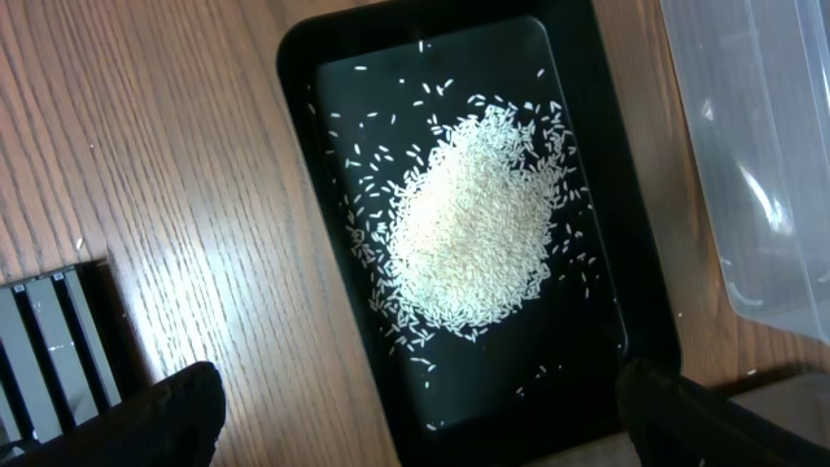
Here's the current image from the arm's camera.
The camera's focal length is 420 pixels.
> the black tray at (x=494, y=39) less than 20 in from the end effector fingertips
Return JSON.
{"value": true}
